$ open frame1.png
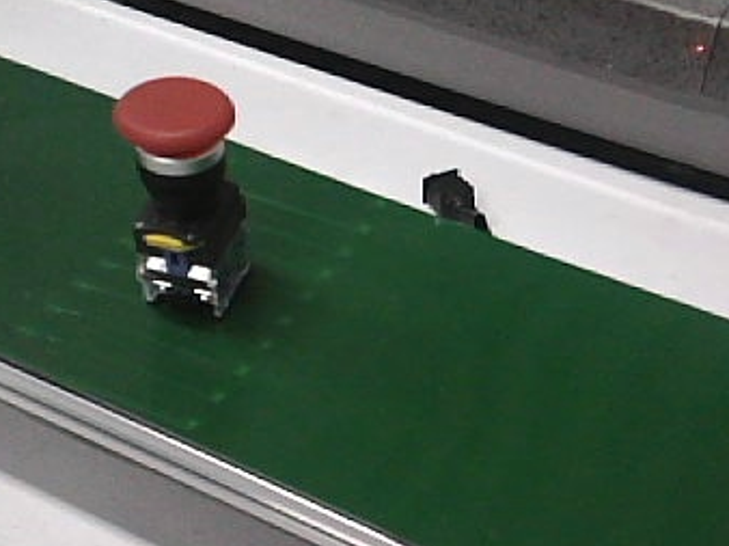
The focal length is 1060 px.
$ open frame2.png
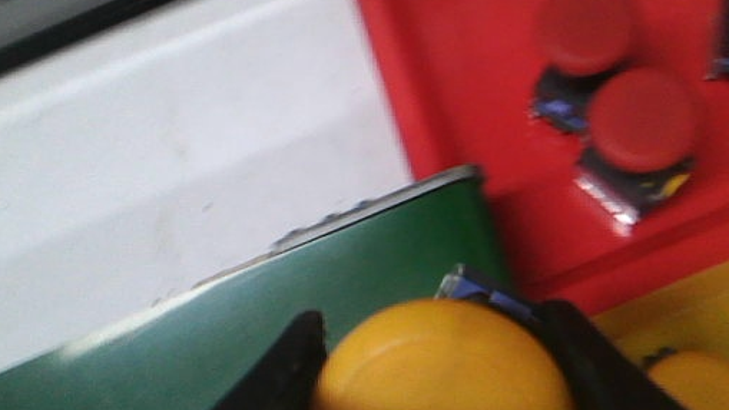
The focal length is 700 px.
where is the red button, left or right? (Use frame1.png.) Left
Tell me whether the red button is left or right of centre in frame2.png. Right
